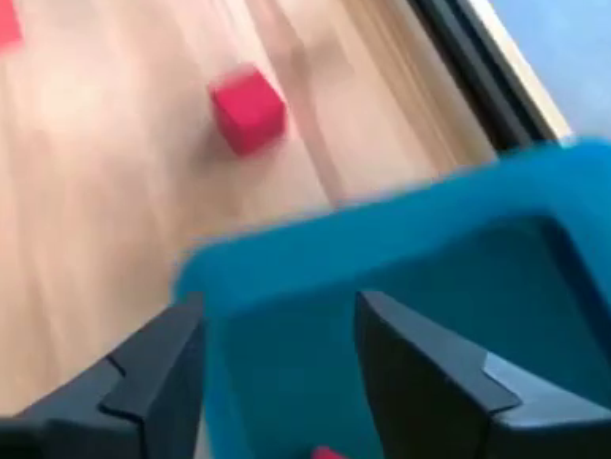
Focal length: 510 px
For the fingertips to be even with the red block at x=247, y=102, the arm must advance 167 millimeters.
Taken left-right from the claw, the red block at x=247, y=102 is located 5 millimeters to the left.
The gripper-frame vertical offset from the gripper line to the red block at x=247, y=102 comes out to 22 millimeters up.
